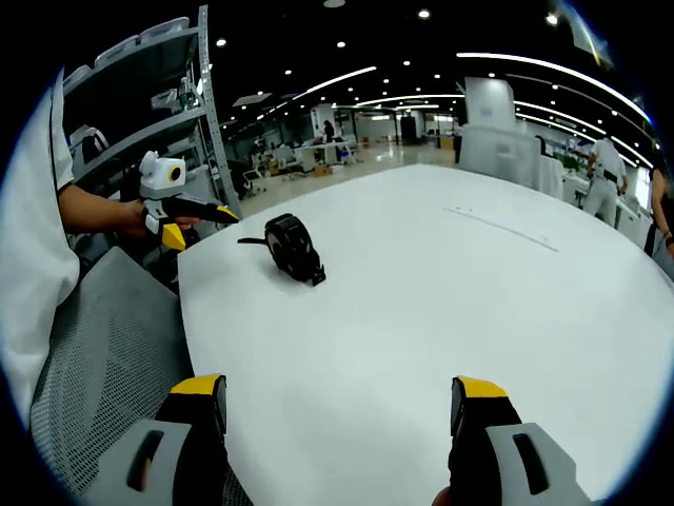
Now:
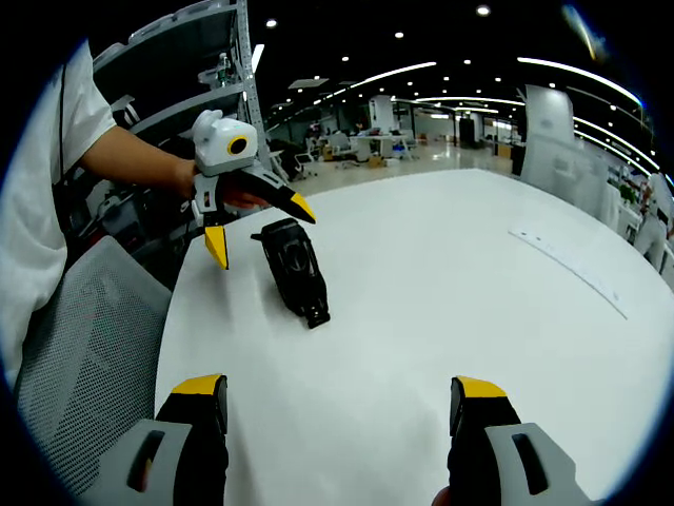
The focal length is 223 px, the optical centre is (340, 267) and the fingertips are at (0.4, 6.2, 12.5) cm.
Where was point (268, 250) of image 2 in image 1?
[275, 235]
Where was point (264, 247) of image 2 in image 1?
[270, 235]
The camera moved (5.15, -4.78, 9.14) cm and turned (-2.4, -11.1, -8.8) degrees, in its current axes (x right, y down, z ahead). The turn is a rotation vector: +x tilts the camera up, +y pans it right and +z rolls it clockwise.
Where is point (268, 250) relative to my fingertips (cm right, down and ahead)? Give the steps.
In image 1: (275, 235)
Lens distortion: small
Without the rotation = (275, 235) rotated by (2.4, 11.1, 8.8) degrees = (326, 221)
Disparity in x = 326 - 268 = 58 px
Pixels from centre = 326 - 340 = -14 px
Depth = (focal length * move right - pixels from centre * move ahead) / disparity = (223 * 5.15 - (-14) * 9.14) / 58 = (1148.45 - (-127.96)) / 58 = 1276.41 / 58 = 22.0 cm
Right of the camera: about -7.4 cm
Down from the camera: about -1.8 cm
Offset = (right, down, depth) - fingertips = (-7.4, -1.8, 22.0) - (0.4, 6.2, 12.5) = (-7.8, -8.0, 9.5) cm
Between the fingers? no
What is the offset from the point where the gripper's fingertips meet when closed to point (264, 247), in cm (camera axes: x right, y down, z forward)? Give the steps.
In image 1: (270, 235)
Lens distortion: small
Without the rotation = (270, 235) rotated by (2.4, 11.1, 8.8) degrees = (321, 220)
Disparity in x = 321 - 264 = 57 px
Pixels from centre = 321 - 340 = -19 px
Depth = (focal length * move right - pixels from centre * move ahead) / disparity = (223 * 5.15 - (-19) * 9.14) / 57 = (1148.45 - (-173.66)) / 57 = 1322.11 / 57 = 23.2 cm
Right of the camera: about -8.2 cm
Down from the camera: about -2.2 cm
Offset = (right, down, depth) - fingertips = (-8.2, -2.2, 23.2) - (0.4, 6.2, 12.5) = (-8.6, -8.4, 10.7) cm
Between the fingers? no
